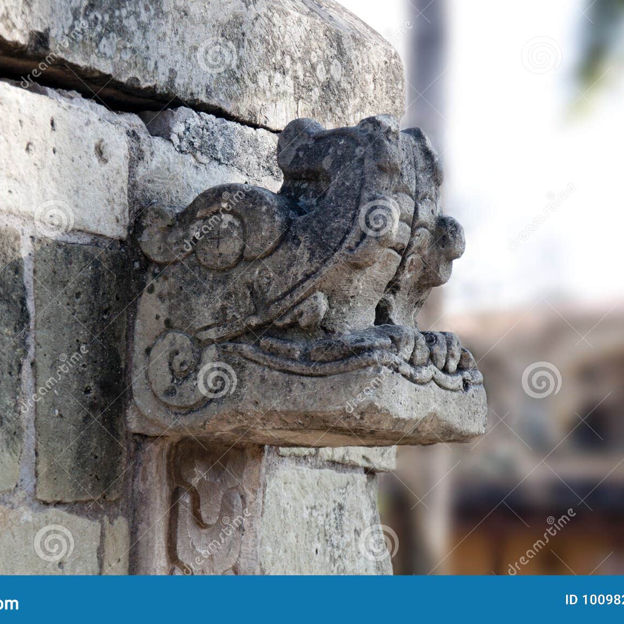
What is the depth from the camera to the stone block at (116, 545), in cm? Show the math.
Edges: (117, 517), (114, 575)
True size across the view ≈ 12.4 cm
Apparent size = √((117 - 114)² + (575 - 517)²) = 58 px
Focal length ≈ 1090 px
Distance = focal length · true size / apparent size = 1090 · 12.4 / 58 = 233.0 cm
